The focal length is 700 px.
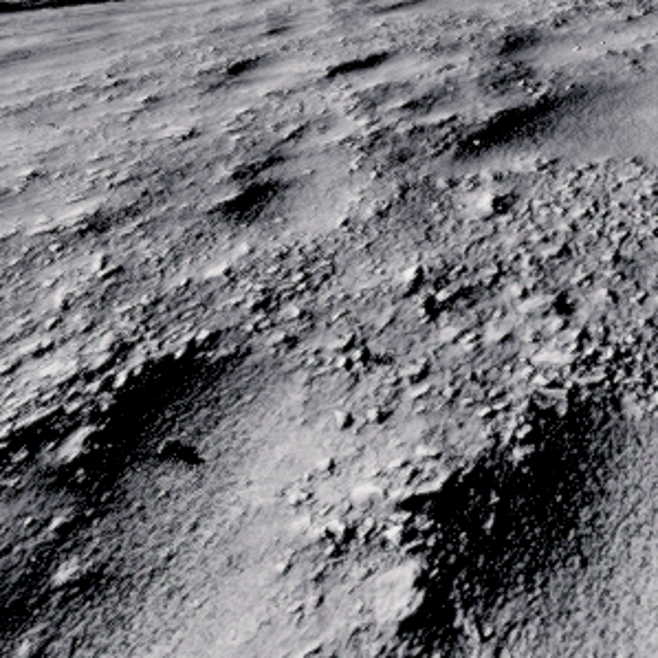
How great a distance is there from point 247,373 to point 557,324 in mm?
895

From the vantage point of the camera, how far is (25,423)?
214 centimetres

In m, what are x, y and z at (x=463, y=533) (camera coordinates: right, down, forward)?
(0.28, 0.41, 1.50)

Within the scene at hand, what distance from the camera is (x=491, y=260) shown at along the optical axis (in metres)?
2.33

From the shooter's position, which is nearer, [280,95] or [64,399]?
[64,399]

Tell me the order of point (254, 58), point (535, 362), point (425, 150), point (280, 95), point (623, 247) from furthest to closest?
point (254, 58) > point (280, 95) > point (425, 150) > point (623, 247) > point (535, 362)

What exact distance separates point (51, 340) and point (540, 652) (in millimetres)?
1815

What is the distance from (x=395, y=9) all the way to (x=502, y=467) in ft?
20.1

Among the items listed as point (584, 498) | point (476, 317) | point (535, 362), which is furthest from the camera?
point (476, 317)

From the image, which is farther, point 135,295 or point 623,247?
point 135,295

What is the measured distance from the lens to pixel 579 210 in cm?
249

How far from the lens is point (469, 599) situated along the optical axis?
4.54ft

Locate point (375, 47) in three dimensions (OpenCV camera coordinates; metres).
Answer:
(0.36, -2.24, 5.33)

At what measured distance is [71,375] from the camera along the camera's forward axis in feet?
7.52

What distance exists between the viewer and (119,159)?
3960 mm

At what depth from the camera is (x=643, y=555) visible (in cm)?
136

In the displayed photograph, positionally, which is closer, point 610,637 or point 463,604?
point 610,637

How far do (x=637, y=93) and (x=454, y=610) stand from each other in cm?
303

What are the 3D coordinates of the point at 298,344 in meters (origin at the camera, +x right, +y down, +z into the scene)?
(-0.08, 0.03, 2.17)

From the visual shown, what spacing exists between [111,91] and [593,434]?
4.87 meters

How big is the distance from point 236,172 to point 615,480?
2482mm

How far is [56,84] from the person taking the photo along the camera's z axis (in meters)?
5.93

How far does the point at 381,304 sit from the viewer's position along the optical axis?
88.6 inches
